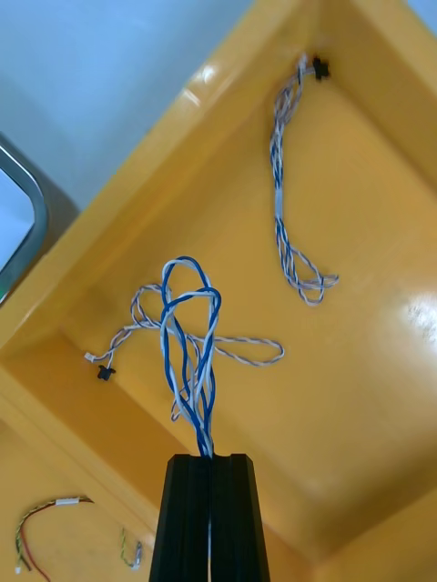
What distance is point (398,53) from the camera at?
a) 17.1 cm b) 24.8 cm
a) 17.1 cm

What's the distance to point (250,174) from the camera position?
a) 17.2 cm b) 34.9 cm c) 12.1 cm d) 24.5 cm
d) 24.5 cm

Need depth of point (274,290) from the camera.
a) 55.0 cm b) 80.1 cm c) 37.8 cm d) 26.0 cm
d) 26.0 cm

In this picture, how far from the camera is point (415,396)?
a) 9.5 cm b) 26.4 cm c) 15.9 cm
b) 26.4 cm

